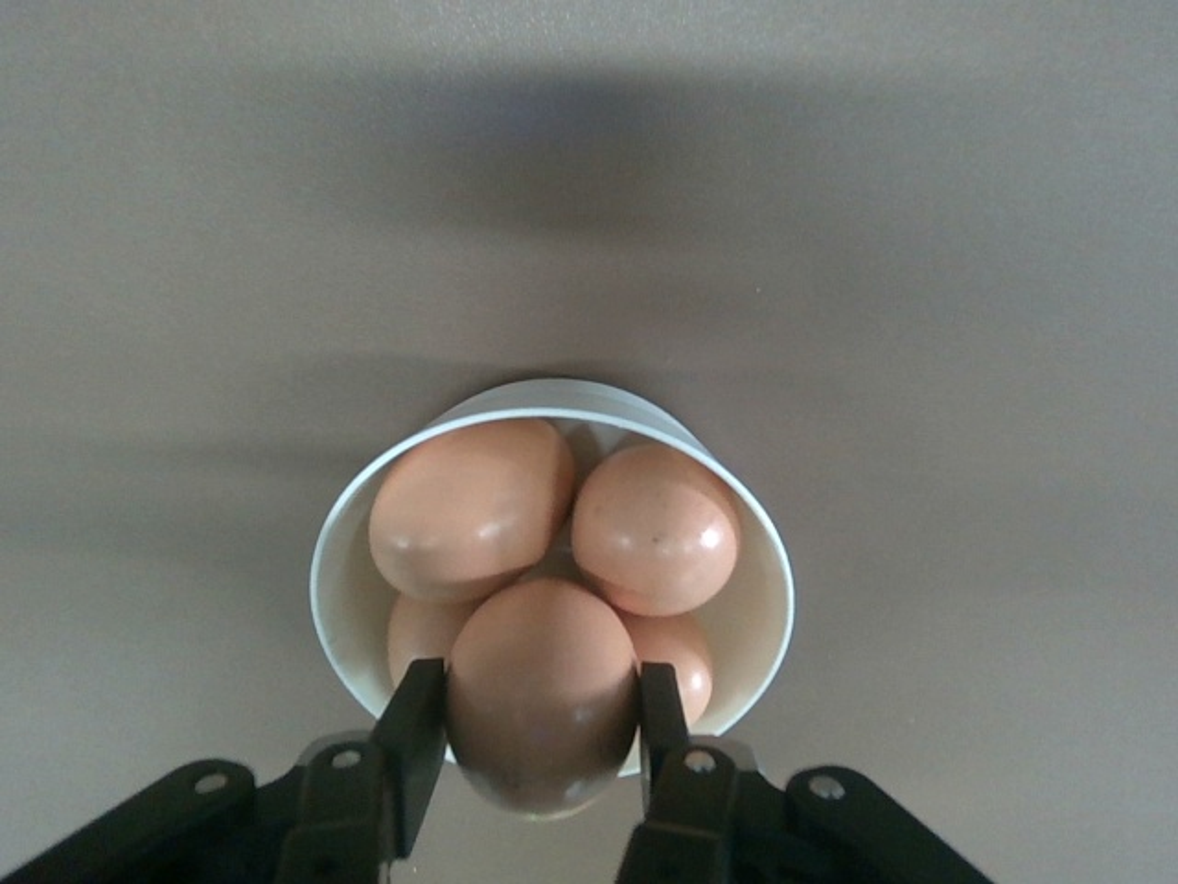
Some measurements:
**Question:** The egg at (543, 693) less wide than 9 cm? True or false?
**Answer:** True.

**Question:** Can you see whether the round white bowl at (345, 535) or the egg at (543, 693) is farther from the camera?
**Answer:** The round white bowl is further away.

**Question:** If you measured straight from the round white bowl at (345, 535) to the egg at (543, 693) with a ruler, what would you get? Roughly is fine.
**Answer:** Approximately 7 cm.

